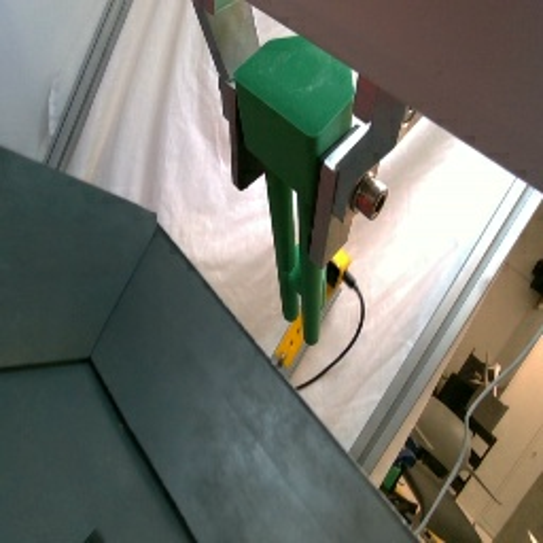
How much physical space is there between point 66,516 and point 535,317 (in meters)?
5.390

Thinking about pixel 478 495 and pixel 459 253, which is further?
pixel 478 495

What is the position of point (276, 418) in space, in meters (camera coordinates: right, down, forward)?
(0.017, 0.159, 0.485)

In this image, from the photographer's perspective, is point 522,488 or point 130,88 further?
point 522,488

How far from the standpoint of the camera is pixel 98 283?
0.523m

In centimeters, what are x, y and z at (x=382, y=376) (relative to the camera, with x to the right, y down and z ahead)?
(19.4, 12.7, 54.5)

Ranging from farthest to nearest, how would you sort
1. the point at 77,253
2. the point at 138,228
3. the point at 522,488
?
1. the point at 522,488
2. the point at 138,228
3. the point at 77,253

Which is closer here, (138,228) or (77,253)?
(77,253)

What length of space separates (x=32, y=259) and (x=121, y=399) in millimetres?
185

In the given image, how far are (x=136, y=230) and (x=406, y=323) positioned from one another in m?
0.482

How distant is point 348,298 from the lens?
591 mm

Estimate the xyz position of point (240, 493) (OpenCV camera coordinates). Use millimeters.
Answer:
(-32, 215, 432)

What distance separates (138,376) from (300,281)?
38.1 cm

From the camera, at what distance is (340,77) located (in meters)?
0.120

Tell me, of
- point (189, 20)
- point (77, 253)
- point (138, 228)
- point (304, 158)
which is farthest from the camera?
point (189, 20)

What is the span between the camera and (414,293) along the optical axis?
53.9cm

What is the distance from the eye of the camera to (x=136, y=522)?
379 mm

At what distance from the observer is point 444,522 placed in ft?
6.354

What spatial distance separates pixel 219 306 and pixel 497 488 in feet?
14.400

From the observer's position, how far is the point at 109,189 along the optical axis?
0.836 m

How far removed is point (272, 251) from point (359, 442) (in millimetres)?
288

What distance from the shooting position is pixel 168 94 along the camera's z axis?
78.0 centimetres

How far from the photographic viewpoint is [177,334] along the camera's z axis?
1.753ft
